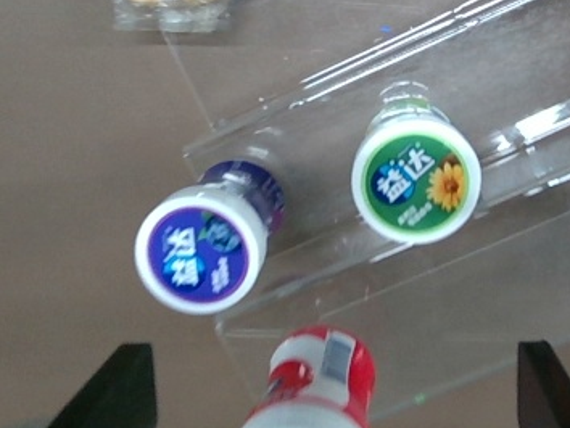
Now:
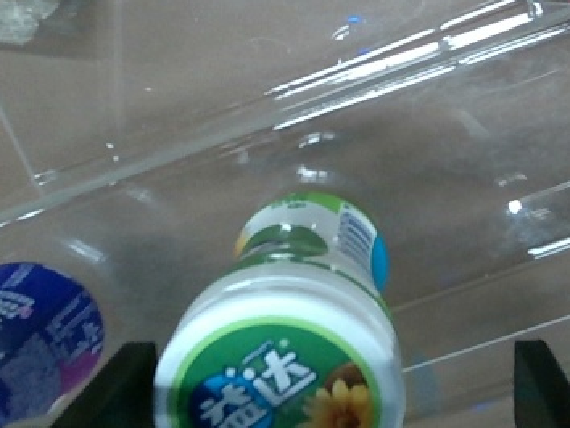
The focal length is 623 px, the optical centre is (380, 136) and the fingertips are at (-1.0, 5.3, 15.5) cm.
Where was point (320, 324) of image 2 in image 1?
[435, 133]
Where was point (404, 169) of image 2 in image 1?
[463, 84]
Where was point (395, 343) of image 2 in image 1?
[472, 148]
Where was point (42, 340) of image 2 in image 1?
[260, 194]
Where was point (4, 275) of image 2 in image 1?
[228, 165]
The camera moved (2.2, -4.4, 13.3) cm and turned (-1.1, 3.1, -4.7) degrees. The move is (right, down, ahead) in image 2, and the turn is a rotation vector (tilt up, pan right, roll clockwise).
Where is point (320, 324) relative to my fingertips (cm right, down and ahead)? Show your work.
Same point in image 1: (435, 133)
Lens distortion: small
With the camera's turn undone = (435, 133) rotated by (1.1, -3.1, 4.7) degrees = (402, 124)
Parallax in y = 124 − 324 = -200 px
Pixels from centre = 124 − 136 = -12 px
Depth = (focal length × move down − pixels from centre × move ahead) ÷ parallax = (623 × (-4.4) − (-12) × 13.3) ÷ (-200) = (-2741.2 − (-159.6)) ÷ (-200) = -2581.6 ÷ (-200) = 12.9 cm
Right of the camera = (x − centre x) × depth ÷ focal length = (320 − 380) × 12.9 ÷ 623 = -1.2 cm
Down from the camera = (y − centre y) × depth ÷ focal length = (324 − 136) × 12.9 ÷ 623 = 3.9 cm
From the fingertips = (right, down, depth) − fingertips = (-1.2, 3.9, 12.9) − (-1.0, 5.3, 15.5) = (-0.2, -1.4, -2.6) cm
Is that point where the fingertips would close? maybe
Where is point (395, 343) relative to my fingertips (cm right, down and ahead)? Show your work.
Same point in image 1: (472, 148)
Lens distortion: small
With the camera's turn undone = (472, 148) rotated by (1.1, -3.1, 4.7) degrees = (437, 142)
Parallax in y = 142 − 343 = -201 px
Pixels from centre = 142 − 136 = 6 px
Depth = (focal length × move down − pixels from centre × move ahead) ÷ parallax = (623 × (-4.4) − 6 × 13.3) ÷ (-201) = (-2741.2 − 79.8) ÷ (-201) = -2821 ÷ (-201) = 14.0 cm
Right of the camera = (x − centre x) × depth ÷ focal length = (395 − 380) × 14.0 ÷ 623 = 0.3 cm
Down from the camera = (y − centre y) × depth ÷ focal length = (343 − 136) × 14.0 ÷ 623 = 4.7 cm
From the fingertips = (right, down, depth) − fingertips = (0.3, 4.7, 14.0) − (-1.0, 5.3, 15.5) = (1.3, -0.6, -1.5) cm
Is that point where the fingertips would close? yes
